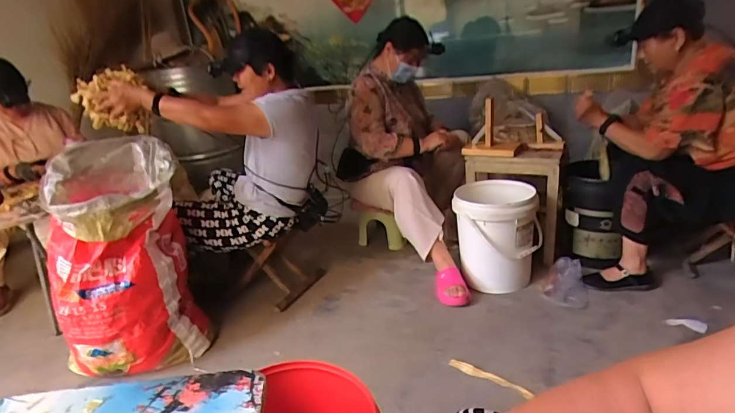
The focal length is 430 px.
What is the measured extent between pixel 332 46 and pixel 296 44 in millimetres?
209

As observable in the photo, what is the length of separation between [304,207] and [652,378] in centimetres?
121.3

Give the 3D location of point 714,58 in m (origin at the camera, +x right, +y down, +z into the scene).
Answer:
(0.960, -0.409, 1.200)

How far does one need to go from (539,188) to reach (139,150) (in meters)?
1.370

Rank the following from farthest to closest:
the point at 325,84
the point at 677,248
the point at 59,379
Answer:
the point at 325,84 > the point at 677,248 > the point at 59,379

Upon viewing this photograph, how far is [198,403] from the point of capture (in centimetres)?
53.1

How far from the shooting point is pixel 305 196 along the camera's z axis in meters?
1.443

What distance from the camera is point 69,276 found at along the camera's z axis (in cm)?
111.2

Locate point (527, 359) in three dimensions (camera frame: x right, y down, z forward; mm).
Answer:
(441, 421, 1192)

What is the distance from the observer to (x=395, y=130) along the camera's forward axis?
1.615m

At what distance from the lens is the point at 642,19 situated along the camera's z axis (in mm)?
1297

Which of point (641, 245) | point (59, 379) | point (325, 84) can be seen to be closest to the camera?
point (59, 379)

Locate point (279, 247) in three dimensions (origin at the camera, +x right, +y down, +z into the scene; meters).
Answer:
(-0.333, 0.156, 1.636)

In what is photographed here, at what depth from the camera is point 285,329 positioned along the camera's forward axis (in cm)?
140.6

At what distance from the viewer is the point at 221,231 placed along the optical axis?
4.627 ft

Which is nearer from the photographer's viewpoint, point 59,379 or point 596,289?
point 59,379

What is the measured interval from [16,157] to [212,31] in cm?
102.0

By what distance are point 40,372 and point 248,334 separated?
59.2cm

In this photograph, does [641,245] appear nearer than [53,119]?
Yes

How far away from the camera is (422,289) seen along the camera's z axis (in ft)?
5.170

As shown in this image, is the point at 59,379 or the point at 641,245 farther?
the point at 641,245

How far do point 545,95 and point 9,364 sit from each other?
2.240 metres

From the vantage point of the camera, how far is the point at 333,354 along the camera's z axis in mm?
1274
